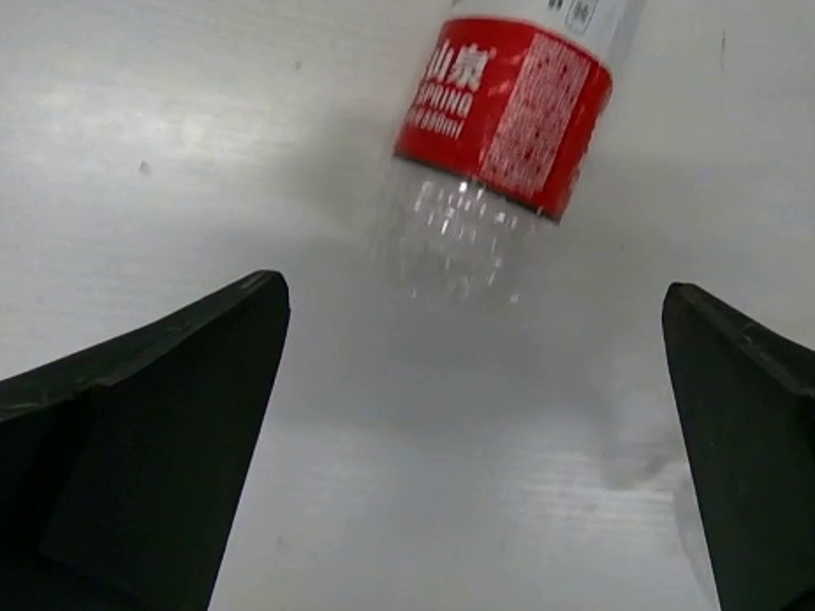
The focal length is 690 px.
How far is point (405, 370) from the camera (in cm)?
26.7
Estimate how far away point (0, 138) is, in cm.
22.8
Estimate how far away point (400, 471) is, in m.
0.268
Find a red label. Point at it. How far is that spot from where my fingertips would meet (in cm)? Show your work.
Where the fingertips would meet: at (471, 293), depth ~ 14.9 cm
Red label: at (509, 103), depth ~ 20.9 cm
Ahead = object depth - fingertip depth = 20.9 - 14.9 = 6.0 cm
Right of the fingertips ~ 0.9 cm
Down from the fingertips ~ -5.1 cm
Distance = sqrt(ahead**2 + right**2 + down**2) = sqrt(6.0**2 + 0.9**2 + (-5.1)**2) = 7.9 cm
